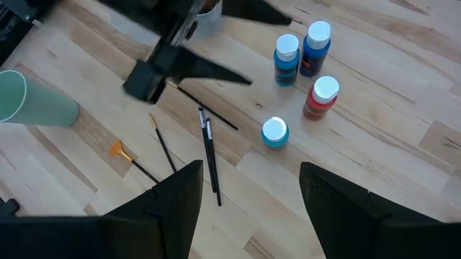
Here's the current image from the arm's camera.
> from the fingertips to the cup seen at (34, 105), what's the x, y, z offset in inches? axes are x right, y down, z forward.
[-12.4, -2.3, 9.8]
